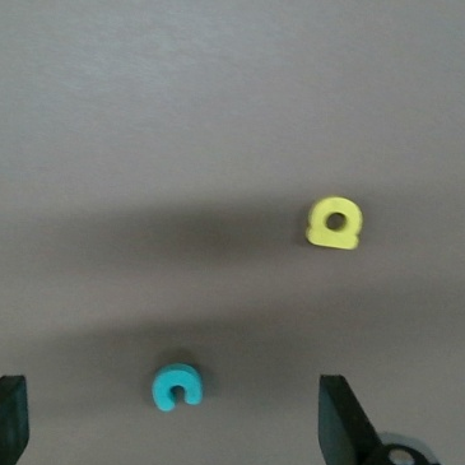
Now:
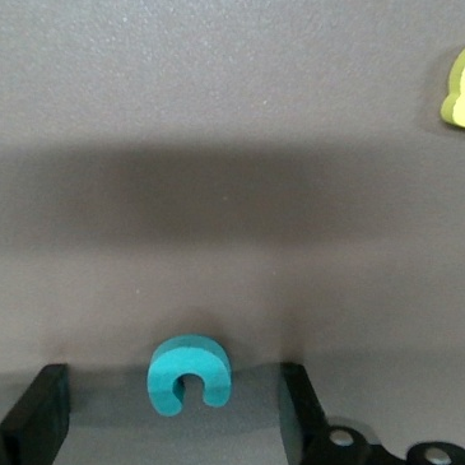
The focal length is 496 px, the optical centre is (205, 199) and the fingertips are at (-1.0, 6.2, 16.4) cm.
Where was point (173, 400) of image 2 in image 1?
[168, 401]
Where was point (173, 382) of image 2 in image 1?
[168, 390]
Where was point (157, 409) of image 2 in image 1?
[158, 406]
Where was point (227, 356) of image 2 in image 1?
[199, 376]
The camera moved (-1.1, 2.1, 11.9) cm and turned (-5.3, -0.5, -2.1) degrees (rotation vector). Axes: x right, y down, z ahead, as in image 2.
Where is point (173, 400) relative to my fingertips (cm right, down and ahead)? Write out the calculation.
Same point in image 1: (168, 401)
Lens distortion: small
With the camera's turn undone = (168, 401) rotated by (5.3, 0.5, 2.1) degrees = (167, 348)
Shift in y = 348 − 400 = -52 px
Pixels from centre = 348 − 199 = 149 px
Depth = (focal length × move down − pixels from centre × move ahead) ÷ shift = (496 × 2.1 − 149 × 11.9) ÷ (-52) = (1041.6 − 1773.1) ÷ (-52) = -731.5 ÷ (-52) = 14.1 cm
Right of the camera = (x − centre x) × depth ÷ focal length = (173 − 205) × 14.1 ÷ 496 = -0.9 cm
Down from the camera = (y − centre y) × depth ÷ focal length = (400 − 199) × 14.1 ÷ 496 = 5.7 cm
Offset = (right, down, depth) − fingertips = (-0.9, 5.7, 14.1) − (-1.0, 6.2, 16.4) = (0.1, -0.5, -2.3) cm
Would closing now pinch that exact spot? yes
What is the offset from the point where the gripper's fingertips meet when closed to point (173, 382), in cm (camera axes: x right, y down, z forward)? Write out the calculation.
Same point in image 1: (168, 390)
Lens distortion: small
With the camera's turn undone = (168, 390) rotated by (5.3, 0.5, 2.1) degrees = (167, 338)
Shift in y = 338 − 382 = -44 px
Pixels from centre = 338 − 199 = 139 px
Depth = (focal length × move down − pixels from centre × move ahead) ÷ shift = (496 × 2.1 − 139 × 11.9) ÷ (-44) = (1041.6 − 1654.1) ÷ (-44) = -612.5 ÷ (-44) = 13.9 cm
Right of the camera = (x − centre x) × depth ÷ focal length = (173 − 205) × 13.9 ÷ 496 = -0.9 cm
Down from the camera = (y − centre y) × depth ÷ focal length = (382 − 199) × 13.9 ÷ 496 = 5.1 cm
Offset = (right, down, depth) − fingertips = (-0.9, 5.1, 13.9) − (-1.0, 6.2, 16.4) = (0.1, -1.1, -2.5) cm
Would closing now pinch that exact spot? maybe
